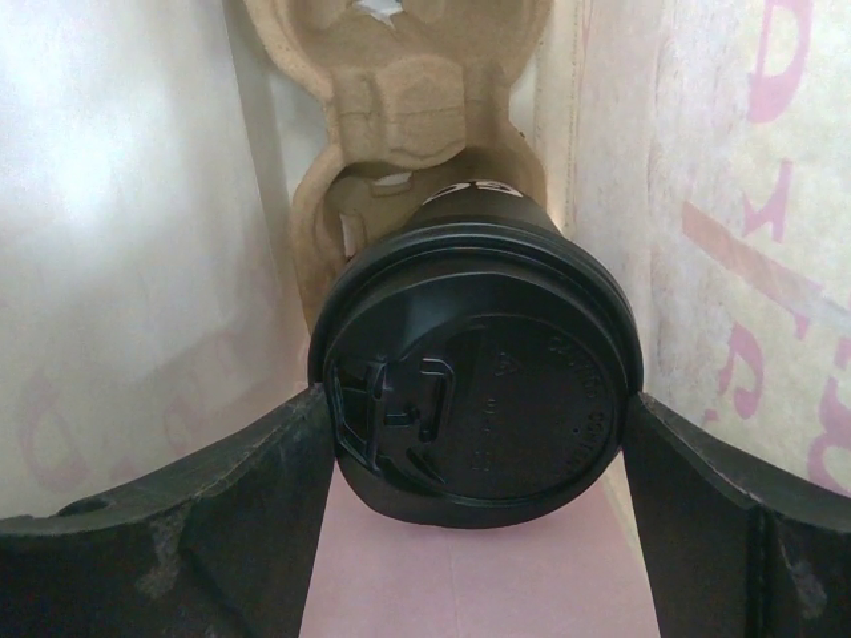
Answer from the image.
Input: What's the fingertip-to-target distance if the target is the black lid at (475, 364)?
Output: 1.8 centimeters from the fingertips.
